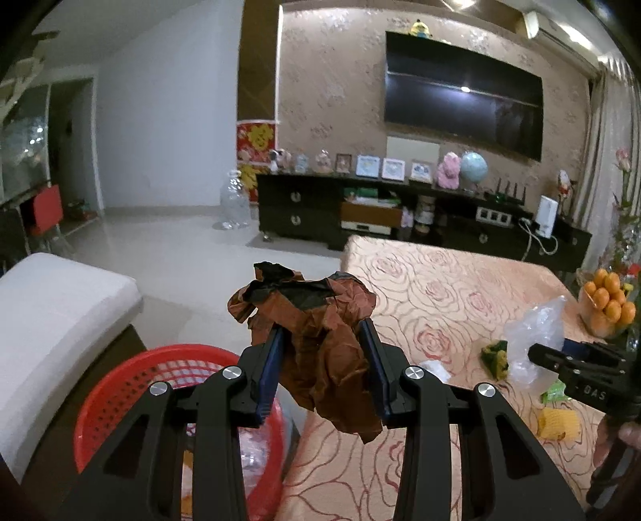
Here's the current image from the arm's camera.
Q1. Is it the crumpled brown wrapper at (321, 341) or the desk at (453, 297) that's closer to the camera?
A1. crumpled brown wrapper

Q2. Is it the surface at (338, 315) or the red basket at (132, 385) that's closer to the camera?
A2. surface at (338, 315)

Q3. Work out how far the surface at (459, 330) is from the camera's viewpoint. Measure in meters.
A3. 0.342

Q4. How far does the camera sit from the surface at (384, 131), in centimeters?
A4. 148.0

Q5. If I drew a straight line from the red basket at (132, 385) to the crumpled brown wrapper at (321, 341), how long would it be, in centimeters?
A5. 24.5

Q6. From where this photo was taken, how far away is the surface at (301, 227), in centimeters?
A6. 146.4

